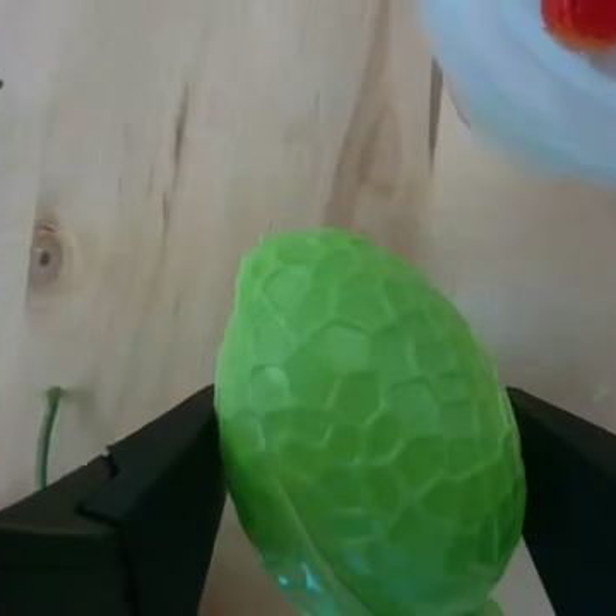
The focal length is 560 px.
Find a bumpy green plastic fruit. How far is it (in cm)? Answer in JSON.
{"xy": [368, 421], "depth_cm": 7.4}
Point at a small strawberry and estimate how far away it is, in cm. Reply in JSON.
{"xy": [589, 24], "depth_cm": 10.8}
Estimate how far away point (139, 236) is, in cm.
12.4
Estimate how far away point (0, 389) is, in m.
0.125
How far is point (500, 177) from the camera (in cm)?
11.7
